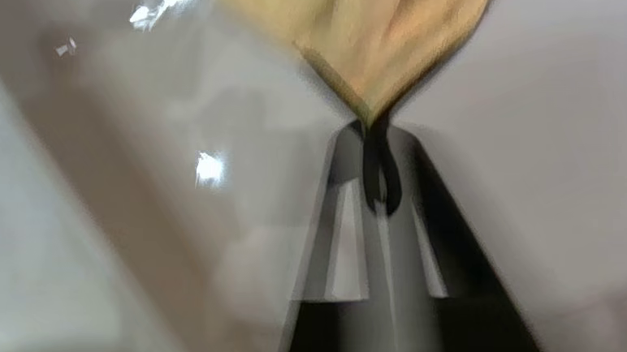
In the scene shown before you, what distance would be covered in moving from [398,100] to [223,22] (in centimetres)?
9.4

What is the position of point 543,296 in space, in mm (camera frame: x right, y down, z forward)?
(134, 70, 297)

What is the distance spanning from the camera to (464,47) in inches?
9.82

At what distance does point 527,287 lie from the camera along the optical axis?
296 millimetres

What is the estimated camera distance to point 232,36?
0.26m

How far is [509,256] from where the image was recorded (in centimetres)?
29.0

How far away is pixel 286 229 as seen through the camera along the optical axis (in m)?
0.30

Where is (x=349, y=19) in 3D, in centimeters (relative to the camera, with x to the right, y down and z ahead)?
(1.5, -6.3, 20.5)

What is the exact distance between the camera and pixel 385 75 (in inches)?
8.78

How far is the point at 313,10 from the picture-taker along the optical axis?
0.690 feet

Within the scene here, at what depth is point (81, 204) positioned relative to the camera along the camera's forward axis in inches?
10.30

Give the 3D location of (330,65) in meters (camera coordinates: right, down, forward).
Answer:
(0.007, -0.047, 0.222)

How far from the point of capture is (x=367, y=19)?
8.11 inches
